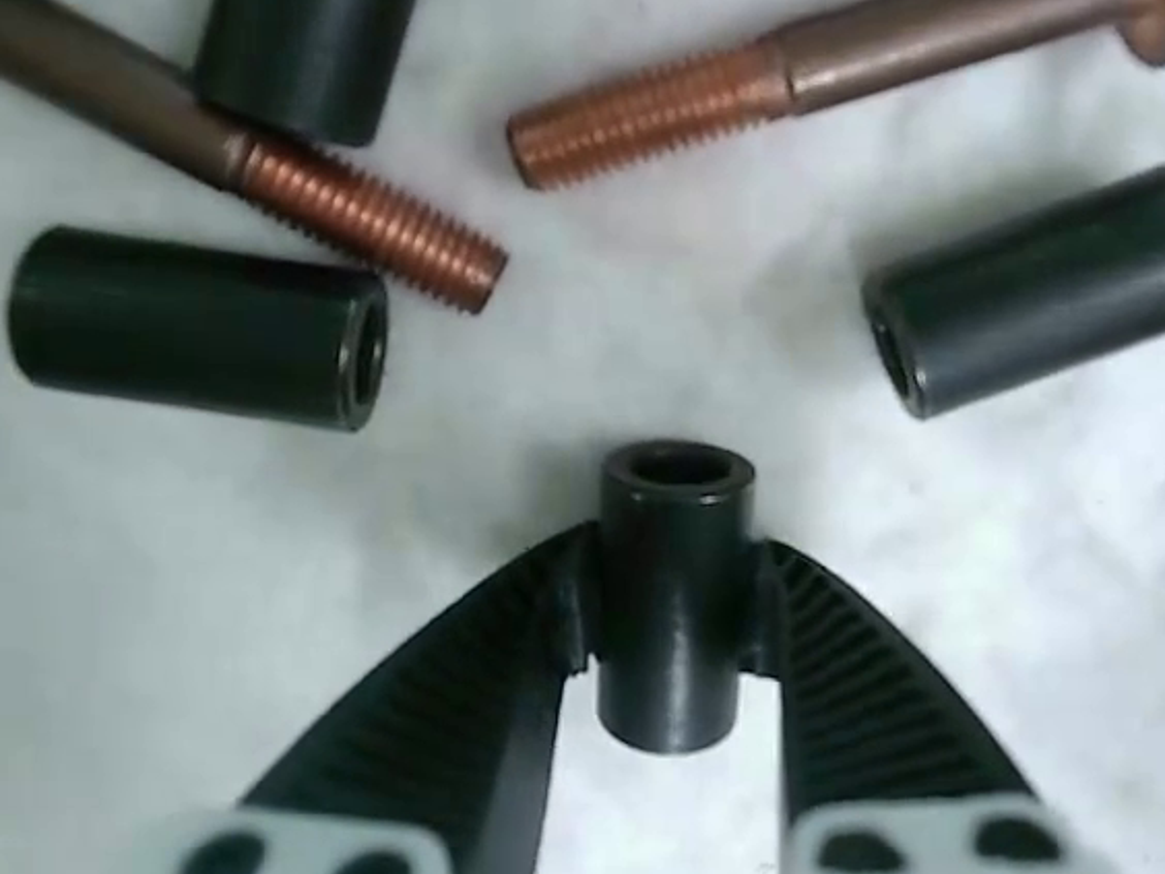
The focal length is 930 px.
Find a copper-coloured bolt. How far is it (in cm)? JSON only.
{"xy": [889, 46], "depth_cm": 11.1}
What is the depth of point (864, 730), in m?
0.093
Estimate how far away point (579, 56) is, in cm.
11.9
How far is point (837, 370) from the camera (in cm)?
13.4
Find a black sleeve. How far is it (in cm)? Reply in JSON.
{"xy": [672, 635], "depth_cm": 12.3}
